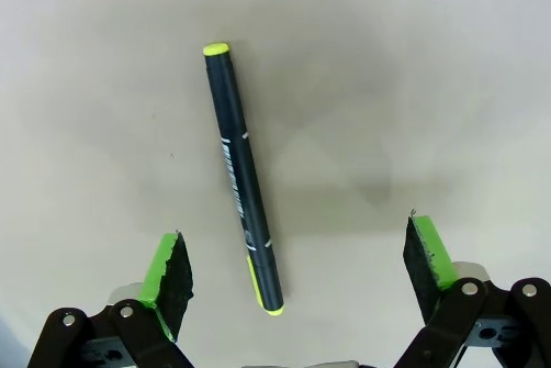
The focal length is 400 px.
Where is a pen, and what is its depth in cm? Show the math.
Pixel: (217, 57)
Edges: (230, 182), (256, 176)
Apparent size = √((256 - 230)² + (182 - 176)²) = 27 px
Physical size ≈ 1.0 cm
Depth = focal length × physical size / apparent size = 400 × 1.0 / 27 = 14.8 cm
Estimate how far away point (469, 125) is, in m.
0.146
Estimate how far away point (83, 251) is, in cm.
19.7
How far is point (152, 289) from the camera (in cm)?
11.3
